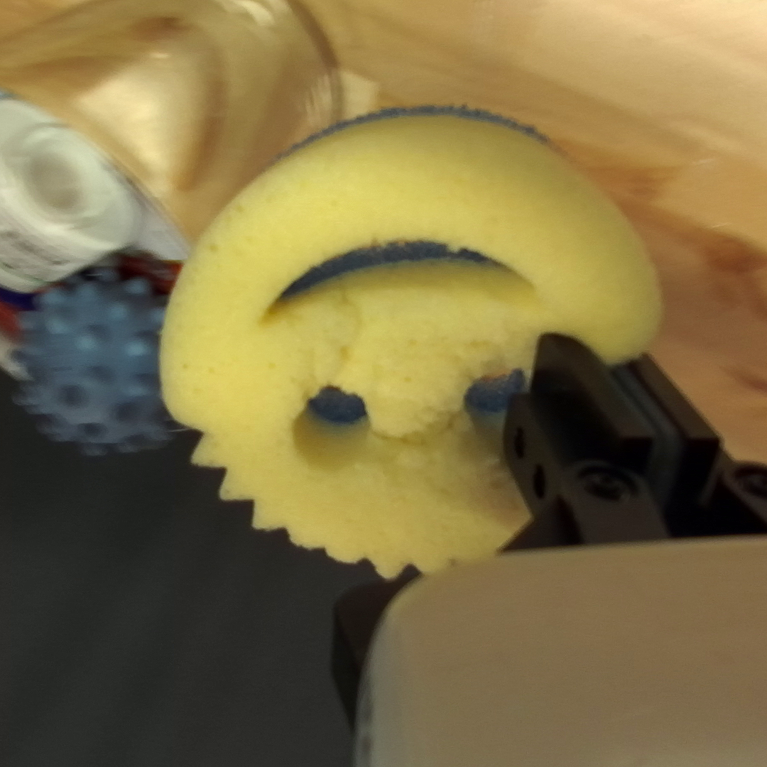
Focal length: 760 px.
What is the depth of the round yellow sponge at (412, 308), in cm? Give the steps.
True size ~ 10.0 cm
Opposite edges: (259, 527), (533, 136)
Size in the image = sqrt((533 - 259)**2 + (527 - 136)**2) = 477 px
Distance from the camera = focal length * true size / size in the image = 760 * 10.0 / 477 = 15.9 cm
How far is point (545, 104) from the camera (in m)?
0.339
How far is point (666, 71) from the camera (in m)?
0.307
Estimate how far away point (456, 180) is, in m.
0.130
